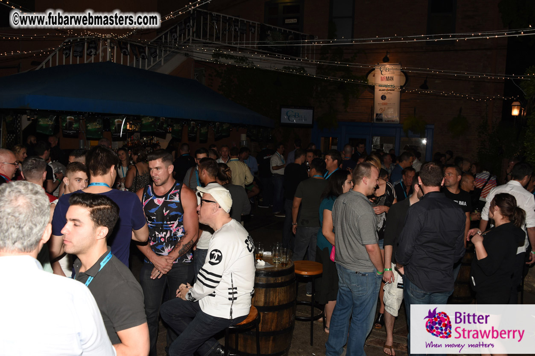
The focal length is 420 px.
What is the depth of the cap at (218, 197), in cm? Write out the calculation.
Endpoints: (197, 186), (229, 211)
Physical size ≈ 26.9 cm
Apparent size = √((229 − 197)² + (211 − 186)²) = 41 px
Distance from the camera = focal length × physical size / apparent size = 420 × 26.9 / 41 = 275.6 cm
